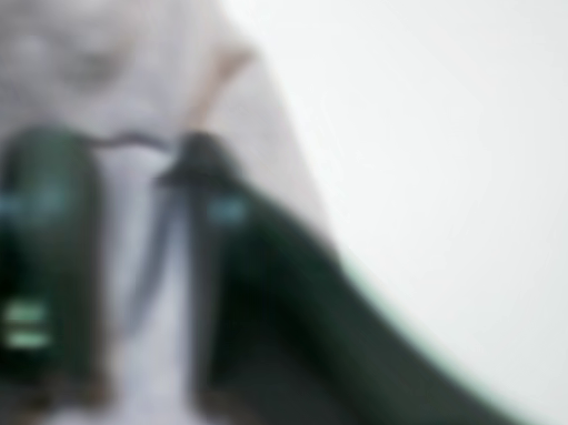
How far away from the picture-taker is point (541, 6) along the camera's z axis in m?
0.138

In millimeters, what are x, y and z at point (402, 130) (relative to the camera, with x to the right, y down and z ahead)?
(22, -16, 127)

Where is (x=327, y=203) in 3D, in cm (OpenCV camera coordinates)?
(0.7, -0.2, 12.1)

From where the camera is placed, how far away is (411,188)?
0.128m

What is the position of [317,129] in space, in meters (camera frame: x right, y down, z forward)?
(0.005, -0.016, 0.120)

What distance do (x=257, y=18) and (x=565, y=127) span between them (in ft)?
0.225

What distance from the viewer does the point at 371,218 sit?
4.93 inches

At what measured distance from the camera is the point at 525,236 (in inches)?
5.45

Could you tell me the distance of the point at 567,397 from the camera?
5.66 inches

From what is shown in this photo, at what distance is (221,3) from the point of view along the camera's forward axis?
112mm

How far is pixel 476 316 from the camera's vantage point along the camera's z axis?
0.442 feet

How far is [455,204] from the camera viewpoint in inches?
5.20

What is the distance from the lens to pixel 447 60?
13.1 centimetres
